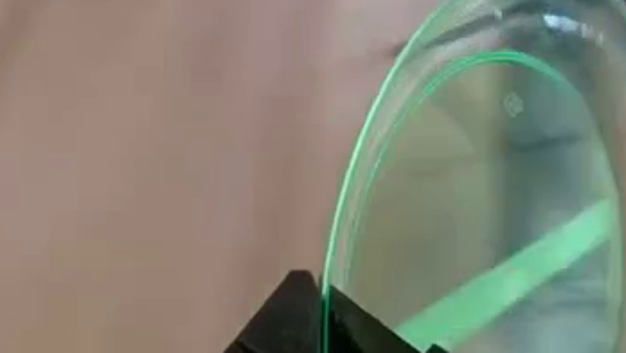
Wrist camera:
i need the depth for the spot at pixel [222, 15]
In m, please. The depth is 0.316 meters.
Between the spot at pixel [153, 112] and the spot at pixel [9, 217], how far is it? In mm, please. Around 86 millimeters.
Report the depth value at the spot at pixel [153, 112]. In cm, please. About 26.8 centimeters from the camera.
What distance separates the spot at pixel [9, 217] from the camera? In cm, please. 20.7 centimeters from the camera.
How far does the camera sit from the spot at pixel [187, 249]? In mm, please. Depth: 270 millimeters.
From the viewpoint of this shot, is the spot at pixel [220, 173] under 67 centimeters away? yes
